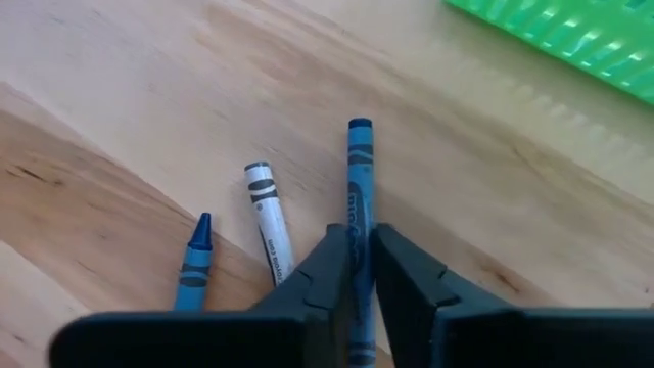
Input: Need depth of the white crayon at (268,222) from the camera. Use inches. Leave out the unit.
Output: 4
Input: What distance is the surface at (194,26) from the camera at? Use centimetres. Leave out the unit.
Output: 11
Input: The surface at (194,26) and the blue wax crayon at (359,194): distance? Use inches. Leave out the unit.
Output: 3
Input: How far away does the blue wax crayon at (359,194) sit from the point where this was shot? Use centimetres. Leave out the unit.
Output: 10
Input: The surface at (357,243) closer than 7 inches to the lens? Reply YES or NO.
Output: YES.
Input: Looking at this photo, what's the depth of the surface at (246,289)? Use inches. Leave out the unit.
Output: 4
